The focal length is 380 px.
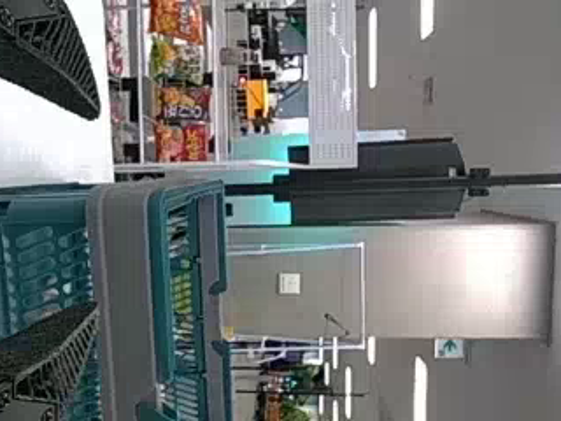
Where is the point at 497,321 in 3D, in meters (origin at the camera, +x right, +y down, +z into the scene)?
(1.292, 0.669, 2.380)

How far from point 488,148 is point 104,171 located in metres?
3.08

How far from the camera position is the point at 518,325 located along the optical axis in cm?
237.5

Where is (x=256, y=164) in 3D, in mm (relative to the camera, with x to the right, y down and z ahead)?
(-86, -163, 1331)

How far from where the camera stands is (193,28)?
5.000 feet

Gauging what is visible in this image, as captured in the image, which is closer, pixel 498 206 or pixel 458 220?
pixel 458 220

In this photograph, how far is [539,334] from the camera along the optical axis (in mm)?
2372

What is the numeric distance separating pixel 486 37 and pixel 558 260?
189.1 centimetres

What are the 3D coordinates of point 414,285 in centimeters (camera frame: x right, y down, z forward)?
(80.7, 45.3, 237.7)

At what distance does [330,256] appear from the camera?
93.16 inches

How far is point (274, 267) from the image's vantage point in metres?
2.38

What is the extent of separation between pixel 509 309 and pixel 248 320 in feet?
5.16

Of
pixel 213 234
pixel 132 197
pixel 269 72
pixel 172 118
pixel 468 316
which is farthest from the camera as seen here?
pixel 269 72

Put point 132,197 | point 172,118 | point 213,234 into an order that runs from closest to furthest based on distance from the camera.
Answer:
1. point 132,197
2. point 213,234
3. point 172,118

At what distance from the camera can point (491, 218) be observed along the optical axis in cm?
257.3

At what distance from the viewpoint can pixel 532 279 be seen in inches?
92.60

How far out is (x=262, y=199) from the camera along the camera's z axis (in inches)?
93.05

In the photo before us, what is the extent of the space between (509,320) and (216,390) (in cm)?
232.7

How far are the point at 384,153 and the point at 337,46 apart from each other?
479 mm

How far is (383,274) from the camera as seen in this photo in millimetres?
2377

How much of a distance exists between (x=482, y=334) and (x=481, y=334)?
0.034ft

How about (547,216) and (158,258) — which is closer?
(158,258)

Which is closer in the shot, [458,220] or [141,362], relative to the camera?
[141,362]
